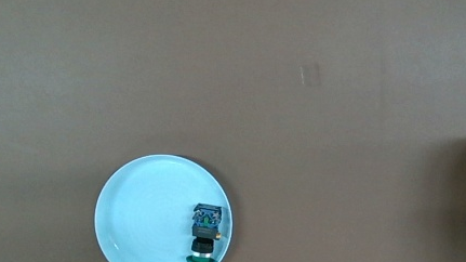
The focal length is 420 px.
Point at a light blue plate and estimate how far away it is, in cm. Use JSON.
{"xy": [149, 197], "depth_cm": 57.1}
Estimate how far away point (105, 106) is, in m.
0.564
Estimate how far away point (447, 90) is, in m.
0.557
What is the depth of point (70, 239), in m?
0.580
